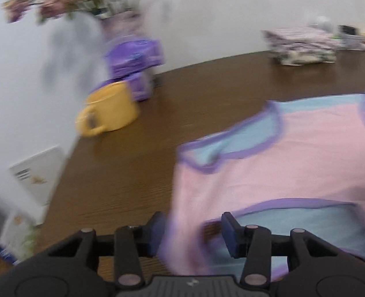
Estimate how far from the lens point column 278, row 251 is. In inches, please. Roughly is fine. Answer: 3 in.
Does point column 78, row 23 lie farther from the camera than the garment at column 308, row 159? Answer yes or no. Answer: Yes.
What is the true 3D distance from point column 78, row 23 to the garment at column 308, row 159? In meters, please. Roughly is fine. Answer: 0.78 m.
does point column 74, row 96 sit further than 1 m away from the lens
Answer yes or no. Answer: No.
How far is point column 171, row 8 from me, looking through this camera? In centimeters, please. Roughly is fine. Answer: 60 cm.
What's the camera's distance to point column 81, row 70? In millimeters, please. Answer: 698 mm.
